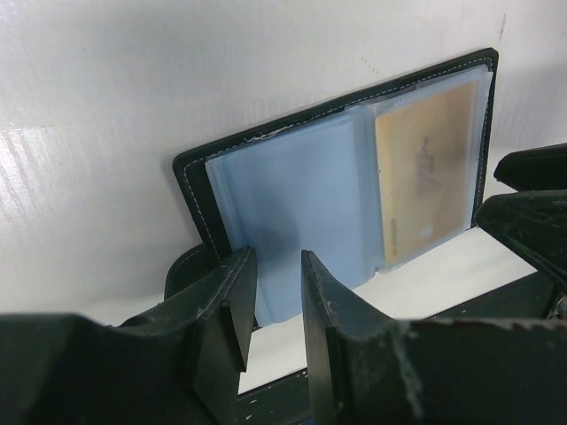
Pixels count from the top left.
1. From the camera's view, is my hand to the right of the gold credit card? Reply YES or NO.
NO
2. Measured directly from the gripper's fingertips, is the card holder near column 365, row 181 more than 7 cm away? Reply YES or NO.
NO
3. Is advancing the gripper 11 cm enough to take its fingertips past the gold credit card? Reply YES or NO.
YES
